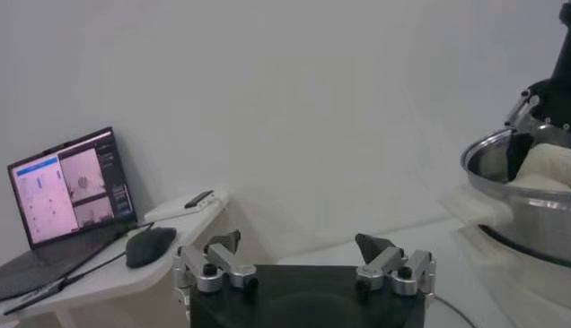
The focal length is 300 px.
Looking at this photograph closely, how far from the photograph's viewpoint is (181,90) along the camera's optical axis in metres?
0.694

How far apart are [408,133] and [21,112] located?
0.981 metres

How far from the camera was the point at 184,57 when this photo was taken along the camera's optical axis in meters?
0.675

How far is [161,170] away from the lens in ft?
2.471

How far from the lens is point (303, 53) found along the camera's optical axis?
630 mm

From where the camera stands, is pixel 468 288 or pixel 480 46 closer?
pixel 468 288

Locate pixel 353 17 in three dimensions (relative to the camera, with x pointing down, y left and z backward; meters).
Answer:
(-0.298, -0.138, -0.597)

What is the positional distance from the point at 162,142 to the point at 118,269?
0.342 metres

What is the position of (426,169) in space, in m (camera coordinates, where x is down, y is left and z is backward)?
(0.013, -0.312, -0.646)

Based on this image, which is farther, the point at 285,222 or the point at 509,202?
the point at 285,222

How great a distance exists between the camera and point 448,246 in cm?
56.9

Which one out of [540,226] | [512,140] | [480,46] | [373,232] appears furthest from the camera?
[373,232]

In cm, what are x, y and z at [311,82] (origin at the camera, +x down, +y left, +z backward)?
(-17.8, -5.8, -64.1)

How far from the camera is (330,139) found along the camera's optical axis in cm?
66.5

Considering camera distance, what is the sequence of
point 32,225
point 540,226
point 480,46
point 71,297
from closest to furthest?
point 540,226, point 71,297, point 480,46, point 32,225

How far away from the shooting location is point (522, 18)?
547 millimetres

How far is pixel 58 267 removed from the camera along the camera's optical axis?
574 millimetres

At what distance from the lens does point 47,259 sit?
0.662m

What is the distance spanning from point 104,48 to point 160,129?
22.7 centimetres

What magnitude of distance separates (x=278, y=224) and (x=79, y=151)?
1.785 ft

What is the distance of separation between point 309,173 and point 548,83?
18.16 inches

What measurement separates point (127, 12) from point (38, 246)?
669mm

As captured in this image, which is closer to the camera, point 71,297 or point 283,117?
point 71,297
